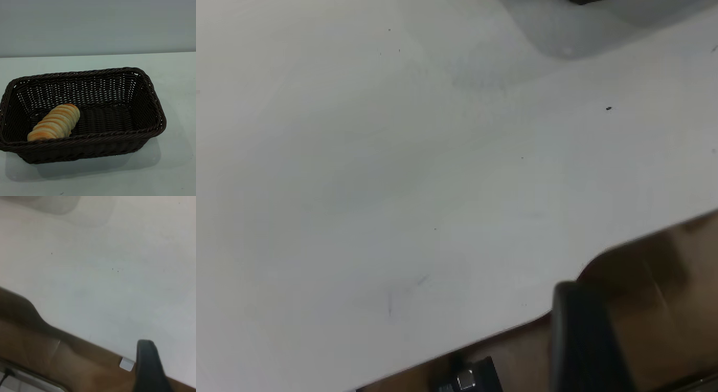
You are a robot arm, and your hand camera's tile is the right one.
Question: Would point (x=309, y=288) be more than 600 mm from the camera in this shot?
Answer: No

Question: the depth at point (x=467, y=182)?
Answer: About 434 mm

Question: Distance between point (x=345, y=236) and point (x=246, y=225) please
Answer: About 66 mm

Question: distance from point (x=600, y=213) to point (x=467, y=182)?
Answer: About 91 mm

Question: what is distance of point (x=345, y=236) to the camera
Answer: About 424 mm

